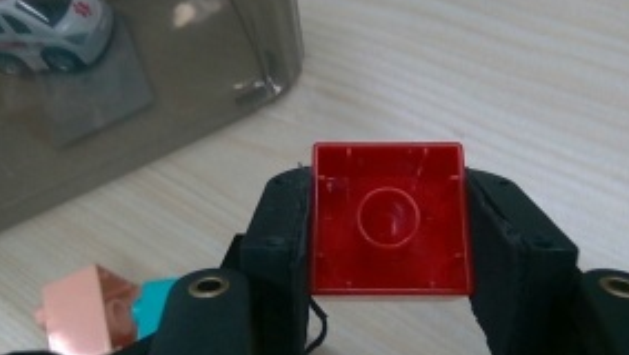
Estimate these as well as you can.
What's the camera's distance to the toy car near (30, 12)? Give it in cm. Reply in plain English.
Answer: 22.4 centimetres from the camera.
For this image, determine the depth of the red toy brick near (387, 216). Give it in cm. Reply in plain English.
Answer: Somewhere near 9.6 centimetres.
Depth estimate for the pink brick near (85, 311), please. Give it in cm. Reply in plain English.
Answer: I'd estimate 16.0 centimetres.
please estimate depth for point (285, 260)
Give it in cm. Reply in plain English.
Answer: Looks like 7.4 centimetres.
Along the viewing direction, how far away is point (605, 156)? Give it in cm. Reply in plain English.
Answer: The camera is 18.7 centimetres from point (605, 156).
